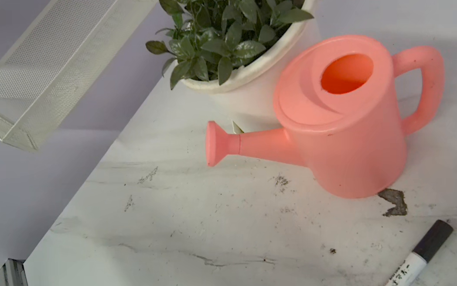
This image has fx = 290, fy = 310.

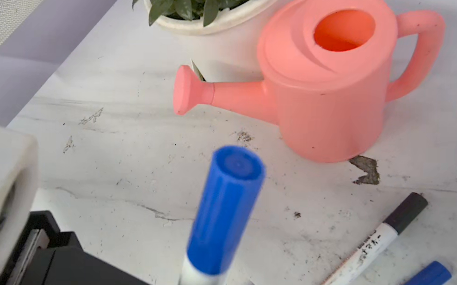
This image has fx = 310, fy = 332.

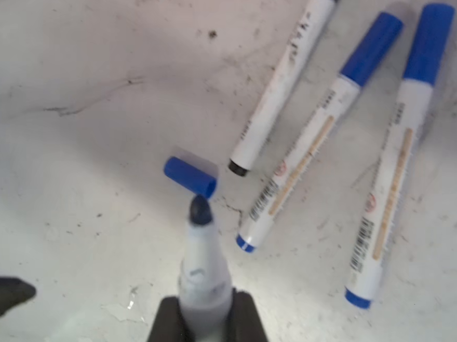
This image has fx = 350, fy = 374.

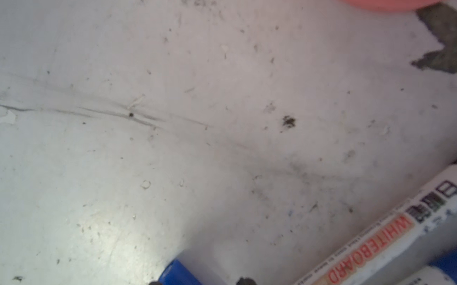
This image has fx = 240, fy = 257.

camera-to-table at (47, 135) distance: 107 mm
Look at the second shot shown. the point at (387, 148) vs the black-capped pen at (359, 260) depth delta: 47 mm
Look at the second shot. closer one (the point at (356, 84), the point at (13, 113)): the point at (356, 84)
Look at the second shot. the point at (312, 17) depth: 261 mm
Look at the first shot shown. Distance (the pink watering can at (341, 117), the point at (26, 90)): 533 mm
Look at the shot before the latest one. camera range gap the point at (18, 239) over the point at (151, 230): 66 mm
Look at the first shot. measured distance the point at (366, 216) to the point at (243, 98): 164 mm
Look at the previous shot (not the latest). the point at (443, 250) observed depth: 176 mm
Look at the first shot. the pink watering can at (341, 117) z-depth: 220 mm
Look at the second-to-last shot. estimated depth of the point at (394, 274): 186 mm
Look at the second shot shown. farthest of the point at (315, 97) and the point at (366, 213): the point at (366, 213)
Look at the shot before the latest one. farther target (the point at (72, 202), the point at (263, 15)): the point at (72, 202)
